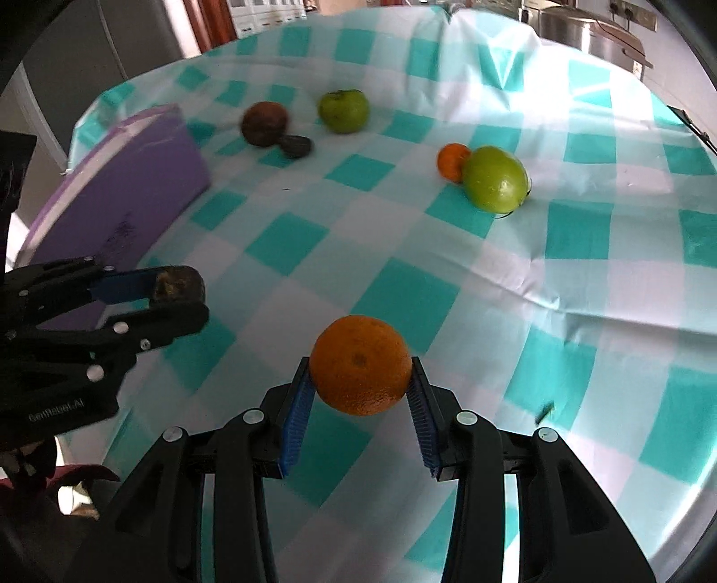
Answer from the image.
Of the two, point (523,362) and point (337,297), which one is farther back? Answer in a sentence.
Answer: Of point (523,362) and point (337,297), the more distant from the viewpoint is point (337,297).
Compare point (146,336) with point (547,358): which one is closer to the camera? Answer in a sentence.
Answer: Of point (146,336) and point (547,358), the lower depth value goes to point (146,336).
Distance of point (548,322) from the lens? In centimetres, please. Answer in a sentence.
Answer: The estimated depth of point (548,322) from the camera is 15.8 cm.
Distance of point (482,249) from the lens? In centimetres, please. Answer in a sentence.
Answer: The z-distance from the camera to point (482,249) is 19.9 cm.
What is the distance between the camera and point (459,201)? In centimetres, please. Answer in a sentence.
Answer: The camera depth at point (459,201) is 22.8 cm.
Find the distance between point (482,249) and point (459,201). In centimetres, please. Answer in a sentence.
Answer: Point (482,249) and point (459,201) sit about 5.7 cm from each other.
